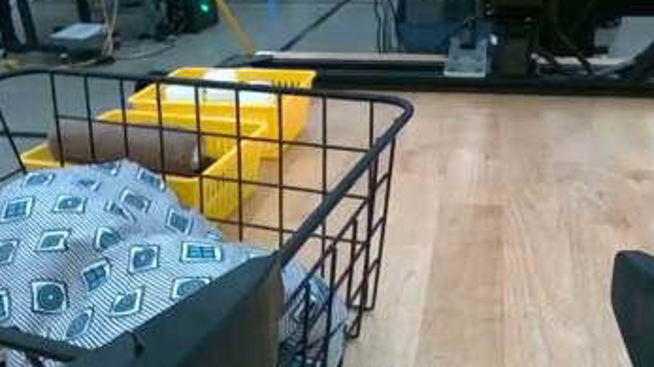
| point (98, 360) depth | 7.0 centimetres |
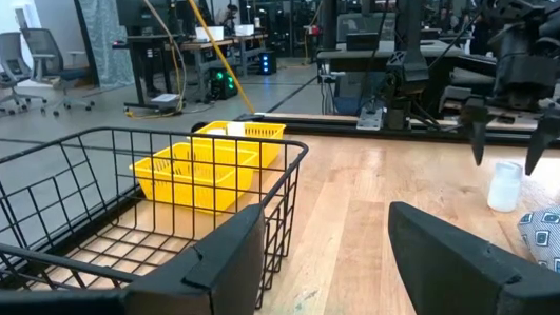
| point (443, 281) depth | 7.3 centimetres |
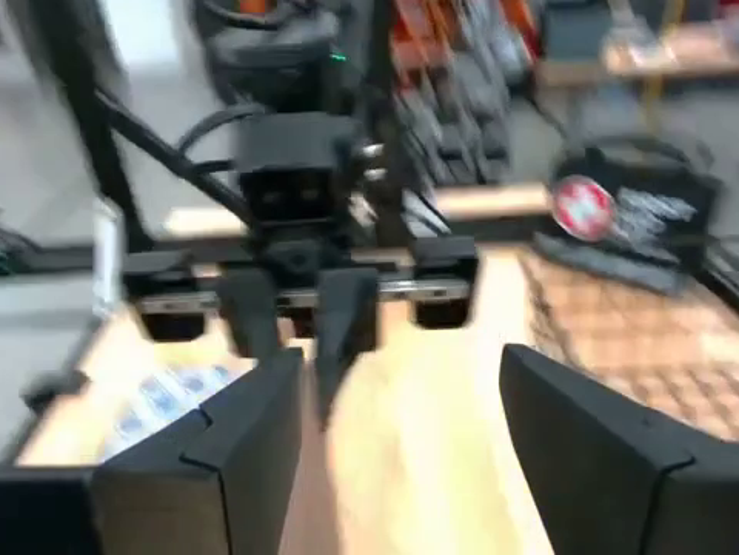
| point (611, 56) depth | 207.9 centimetres |
